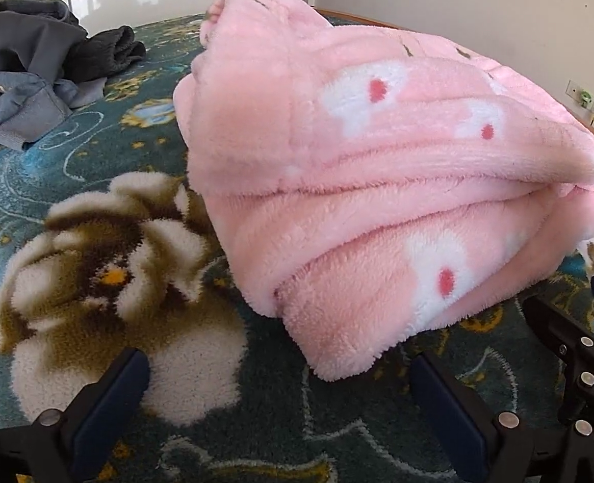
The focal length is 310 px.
The 3D distance between the point at (335, 423) and the pink fleece garment seen at (388, 186) comes to 77 mm.
The 3D distance between the point at (341, 341) and the point at (195, 419) comes to 55 mm.
The 3D distance between the point at (89, 401) and the point at (436, 175) comes to 125 mm.
The 3D distance between the point at (121, 333) and the point at (418, 469) comes to 120 mm.
The range from the camera to the point at (335, 423) is 90 mm.
